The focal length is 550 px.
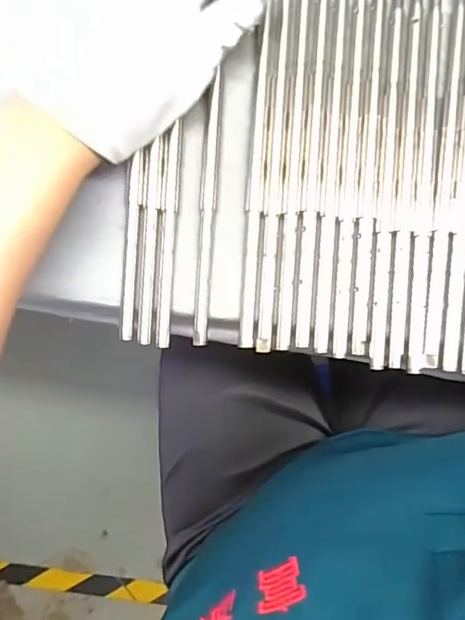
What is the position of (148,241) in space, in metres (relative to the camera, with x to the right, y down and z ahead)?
(-0.045, -0.037, 0.300)

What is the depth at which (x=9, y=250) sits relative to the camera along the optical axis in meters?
0.24

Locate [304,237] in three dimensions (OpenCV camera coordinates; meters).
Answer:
(0.039, -0.038, 0.297)

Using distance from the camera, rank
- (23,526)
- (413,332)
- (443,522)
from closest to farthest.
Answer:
(443,522), (413,332), (23,526)

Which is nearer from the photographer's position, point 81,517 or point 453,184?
point 453,184

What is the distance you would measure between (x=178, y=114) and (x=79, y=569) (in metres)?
0.99

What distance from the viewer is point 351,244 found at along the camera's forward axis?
0.971ft

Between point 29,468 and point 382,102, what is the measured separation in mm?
924

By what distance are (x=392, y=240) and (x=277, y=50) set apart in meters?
0.12

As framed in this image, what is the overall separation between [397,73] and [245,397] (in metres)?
0.25

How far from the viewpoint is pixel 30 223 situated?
24.3 centimetres

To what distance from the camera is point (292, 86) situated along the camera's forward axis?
300mm

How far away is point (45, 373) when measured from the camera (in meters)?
1.02

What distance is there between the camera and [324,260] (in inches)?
11.67

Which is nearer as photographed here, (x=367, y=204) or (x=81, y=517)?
(x=367, y=204)

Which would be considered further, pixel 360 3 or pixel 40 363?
pixel 40 363

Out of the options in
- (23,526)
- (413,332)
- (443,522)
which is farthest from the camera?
(23,526)

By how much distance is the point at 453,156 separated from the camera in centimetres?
29.5

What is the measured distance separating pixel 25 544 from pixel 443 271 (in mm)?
970

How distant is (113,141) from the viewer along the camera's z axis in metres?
0.27

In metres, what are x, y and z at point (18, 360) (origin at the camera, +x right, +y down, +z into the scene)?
(-0.382, 0.091, 0.990)

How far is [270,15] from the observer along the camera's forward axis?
304mm

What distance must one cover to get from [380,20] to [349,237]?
11.7cm
